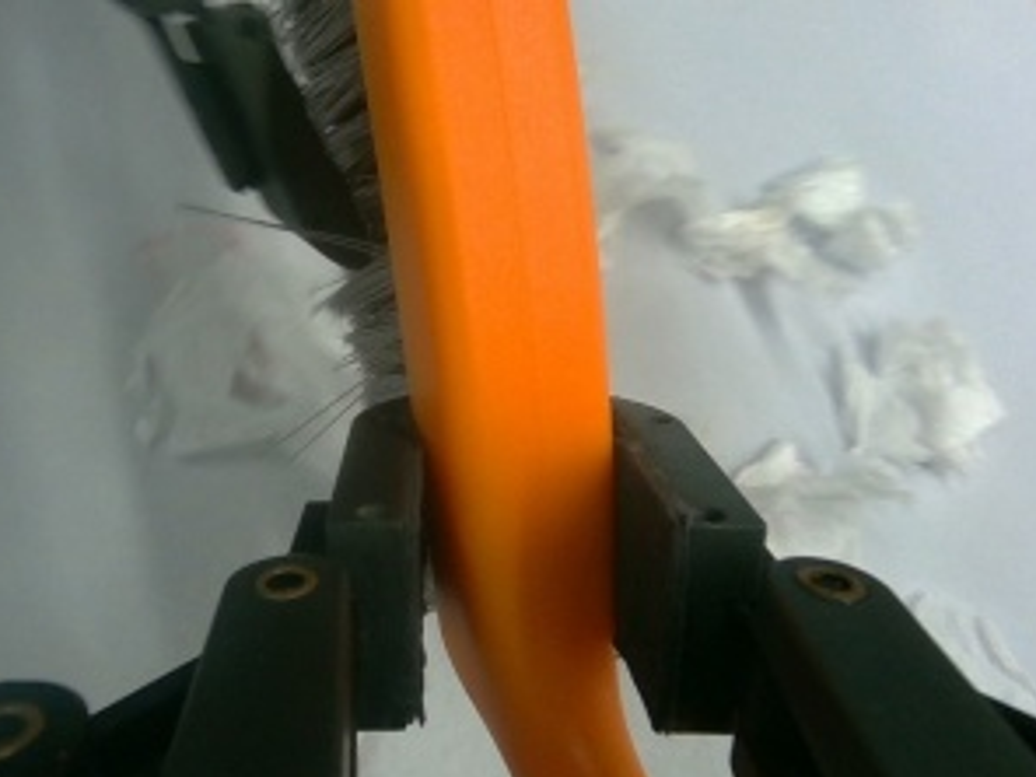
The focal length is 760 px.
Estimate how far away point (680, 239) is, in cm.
24.8
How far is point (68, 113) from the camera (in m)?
0.211
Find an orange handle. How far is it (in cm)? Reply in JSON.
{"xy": [467, 61], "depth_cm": 7.7}
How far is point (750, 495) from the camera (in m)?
0.221
